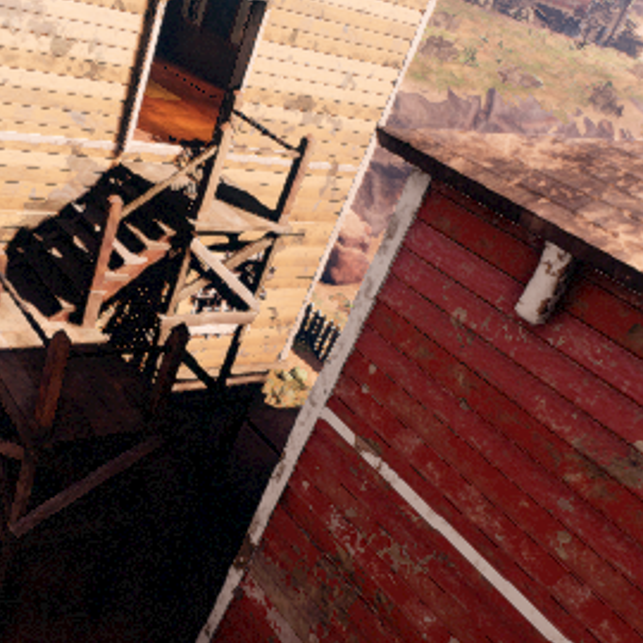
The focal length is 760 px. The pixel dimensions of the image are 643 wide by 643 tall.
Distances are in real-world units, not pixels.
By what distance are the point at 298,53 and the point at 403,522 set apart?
804 centimetres

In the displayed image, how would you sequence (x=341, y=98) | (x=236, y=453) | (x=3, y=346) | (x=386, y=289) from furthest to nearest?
(x=236, y=453) > (x=341, y=98) > (x=3, y=346) > (x=386, y=289)

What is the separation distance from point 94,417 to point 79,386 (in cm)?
55

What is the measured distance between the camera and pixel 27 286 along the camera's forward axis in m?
9.43

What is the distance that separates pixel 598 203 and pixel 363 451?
233 cm

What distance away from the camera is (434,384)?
5.48 metres

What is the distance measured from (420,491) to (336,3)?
8.31m

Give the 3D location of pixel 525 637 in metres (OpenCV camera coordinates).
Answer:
(1.24, 2.02, 5.03)

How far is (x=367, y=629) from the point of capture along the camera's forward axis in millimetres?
5927

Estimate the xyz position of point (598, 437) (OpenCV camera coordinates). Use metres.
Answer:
(1.51, 0.69, 4.72)

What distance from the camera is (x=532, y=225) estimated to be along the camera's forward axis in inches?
185

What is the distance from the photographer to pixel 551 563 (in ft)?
16.1

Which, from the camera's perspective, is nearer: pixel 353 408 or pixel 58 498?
pixel 353 408

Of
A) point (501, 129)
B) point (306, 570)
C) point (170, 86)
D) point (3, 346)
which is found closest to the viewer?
point (306, 570)

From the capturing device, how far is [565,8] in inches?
1729

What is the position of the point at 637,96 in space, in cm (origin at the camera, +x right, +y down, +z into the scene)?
(1162, -843, 3368)

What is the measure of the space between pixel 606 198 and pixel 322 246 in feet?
31.7

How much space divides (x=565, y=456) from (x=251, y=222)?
6.10 metres

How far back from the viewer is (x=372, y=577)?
5.89 m

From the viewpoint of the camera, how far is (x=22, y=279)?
31.3ft

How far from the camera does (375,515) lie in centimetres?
585

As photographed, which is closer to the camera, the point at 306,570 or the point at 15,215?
the point at 306,570

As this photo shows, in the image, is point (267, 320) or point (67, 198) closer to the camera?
point (67, 198)
